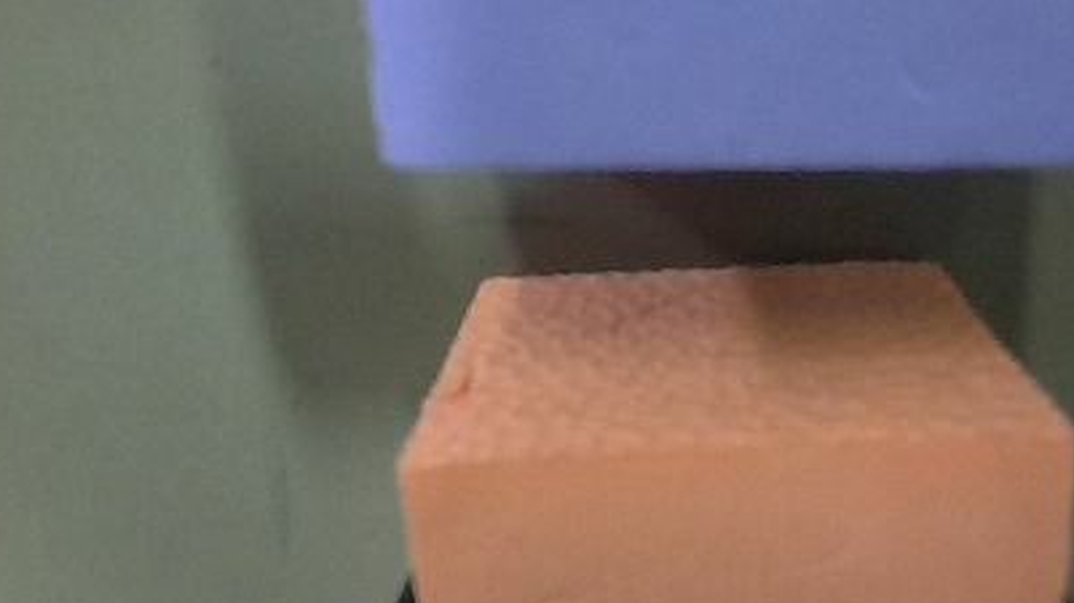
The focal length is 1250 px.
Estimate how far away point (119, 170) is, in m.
0.16
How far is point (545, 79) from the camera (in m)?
0.10
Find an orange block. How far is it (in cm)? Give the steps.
Location: (743, 515)
Opposite edges: (416, 580), (1064, 580)
Apparent span = 1064 - 416 = 648 px
Actual span ≈ 5.7 cm
Depth = focal length × actual span / apparent span = 1250 × 5.7 / 648 = 11.0 cm
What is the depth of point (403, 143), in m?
0.10
